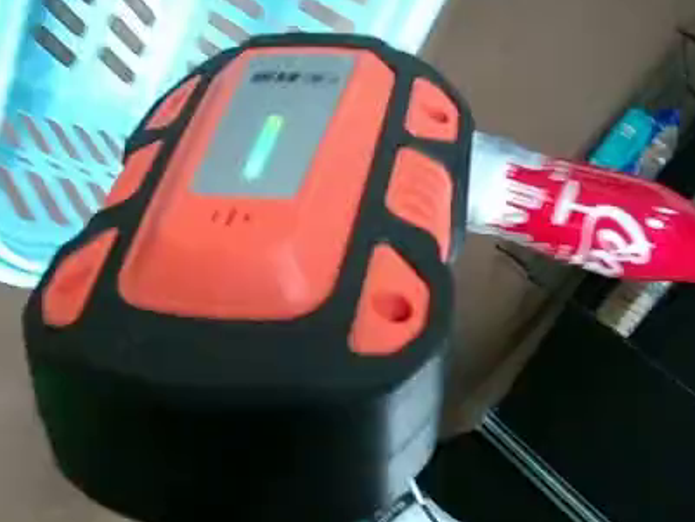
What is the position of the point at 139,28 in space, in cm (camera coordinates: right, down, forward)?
(-14.7, -16.3, 47.9)

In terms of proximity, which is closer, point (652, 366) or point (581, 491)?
point (652, 366)

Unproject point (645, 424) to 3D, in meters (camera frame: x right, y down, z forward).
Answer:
(0.557, 0.307, 1.266)

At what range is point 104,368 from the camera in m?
0.087

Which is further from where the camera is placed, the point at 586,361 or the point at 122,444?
the point at 586,361

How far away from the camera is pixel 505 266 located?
1.108 meters

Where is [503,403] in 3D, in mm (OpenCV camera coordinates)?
(350, 321, 1512)

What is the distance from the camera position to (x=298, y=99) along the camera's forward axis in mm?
130

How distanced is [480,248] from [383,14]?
2.187 feet

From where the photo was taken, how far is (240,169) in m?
0.114

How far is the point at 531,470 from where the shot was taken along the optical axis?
1442mm

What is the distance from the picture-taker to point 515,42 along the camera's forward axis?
0.778m

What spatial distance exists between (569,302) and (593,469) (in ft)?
1.125

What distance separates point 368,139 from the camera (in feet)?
0.405

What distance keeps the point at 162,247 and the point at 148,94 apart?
442 millimetres

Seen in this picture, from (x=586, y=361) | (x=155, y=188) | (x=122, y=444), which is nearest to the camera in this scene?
(x=122, y=444)

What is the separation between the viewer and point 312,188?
0.110 meters

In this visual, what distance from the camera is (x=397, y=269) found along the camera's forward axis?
102 mm

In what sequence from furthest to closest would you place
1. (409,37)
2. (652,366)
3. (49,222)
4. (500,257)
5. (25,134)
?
(652,366)
(500,257)
(25,134)
(409,37)
(49,222)

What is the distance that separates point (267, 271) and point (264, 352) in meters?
0.014

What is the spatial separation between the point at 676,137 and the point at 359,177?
114.0cm

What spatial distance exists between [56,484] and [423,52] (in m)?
0.593

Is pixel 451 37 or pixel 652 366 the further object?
pixel 652 366
